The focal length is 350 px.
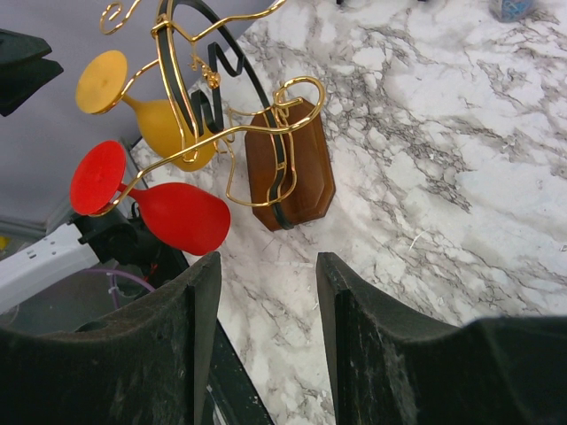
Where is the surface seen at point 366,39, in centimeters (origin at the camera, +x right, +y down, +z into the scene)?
(13.4, -28.7, 57.0)

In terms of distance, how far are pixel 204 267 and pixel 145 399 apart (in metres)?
0.06

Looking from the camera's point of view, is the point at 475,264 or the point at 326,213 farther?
the point at 326,213

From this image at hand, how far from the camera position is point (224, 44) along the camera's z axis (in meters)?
0.71

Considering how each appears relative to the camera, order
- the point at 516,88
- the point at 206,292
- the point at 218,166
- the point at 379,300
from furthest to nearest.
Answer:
1. the point at 218,166
2. the point at 516,88
3. the point at 206,292
4. the point at 379,300

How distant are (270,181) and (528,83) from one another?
0.37 m

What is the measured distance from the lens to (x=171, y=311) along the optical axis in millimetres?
85

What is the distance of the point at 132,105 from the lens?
410 mm

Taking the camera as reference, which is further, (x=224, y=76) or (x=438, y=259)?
(x=224, y=76)

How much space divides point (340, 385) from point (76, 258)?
0.52 meters

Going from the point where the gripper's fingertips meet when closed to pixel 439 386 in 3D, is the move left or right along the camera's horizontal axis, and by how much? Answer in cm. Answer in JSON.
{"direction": "right", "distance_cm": 2.7}

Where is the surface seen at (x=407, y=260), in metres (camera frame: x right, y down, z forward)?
(0.159, 0.061, 0.451)

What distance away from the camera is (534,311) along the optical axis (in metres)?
0.38

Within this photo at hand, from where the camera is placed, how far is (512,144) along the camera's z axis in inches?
17.13

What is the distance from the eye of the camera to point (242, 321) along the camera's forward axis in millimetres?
529

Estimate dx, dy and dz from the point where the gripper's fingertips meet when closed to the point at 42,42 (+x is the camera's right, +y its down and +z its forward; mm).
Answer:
(-224, -181, 177)

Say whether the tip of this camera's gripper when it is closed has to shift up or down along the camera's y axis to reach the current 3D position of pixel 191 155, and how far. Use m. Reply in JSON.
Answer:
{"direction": "up", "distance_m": 0.069}

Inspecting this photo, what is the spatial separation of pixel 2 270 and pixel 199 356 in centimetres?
50.6

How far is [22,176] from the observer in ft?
2.33

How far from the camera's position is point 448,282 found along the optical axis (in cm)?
42.5

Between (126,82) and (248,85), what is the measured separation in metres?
0.33

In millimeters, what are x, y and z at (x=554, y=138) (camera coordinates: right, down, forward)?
(326, -92, 418)

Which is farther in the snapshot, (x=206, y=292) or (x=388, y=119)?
(x=388, y=119)

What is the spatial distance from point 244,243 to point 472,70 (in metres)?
0.42

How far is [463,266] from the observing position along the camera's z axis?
0.42 m

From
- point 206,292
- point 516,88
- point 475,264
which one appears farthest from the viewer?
point 516,88

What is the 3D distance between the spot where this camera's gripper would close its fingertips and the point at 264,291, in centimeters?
39.1
